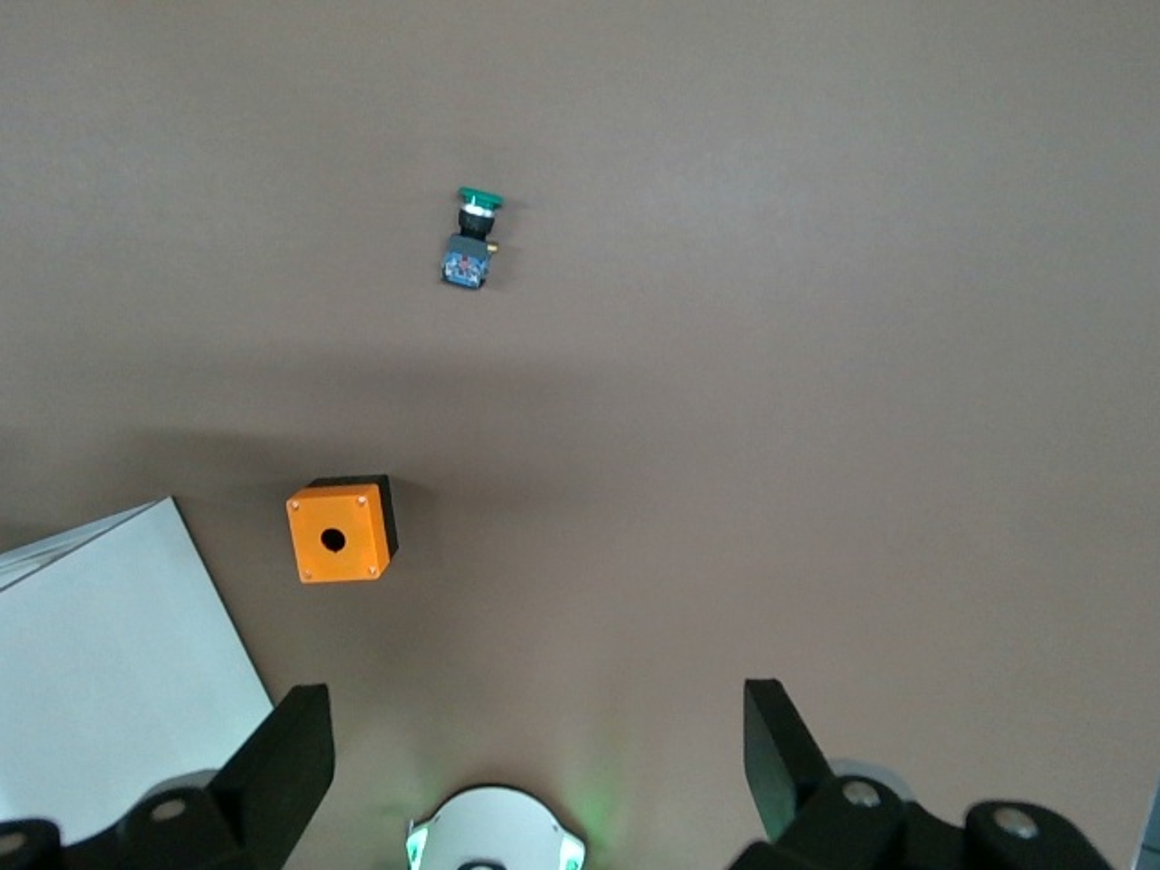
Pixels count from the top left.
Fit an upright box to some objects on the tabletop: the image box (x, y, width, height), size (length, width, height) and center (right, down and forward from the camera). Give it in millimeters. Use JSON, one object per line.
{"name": "orange box", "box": [286, 475, 111, 109], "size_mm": [85, 82, 63], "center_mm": [-209, 79, 639]}

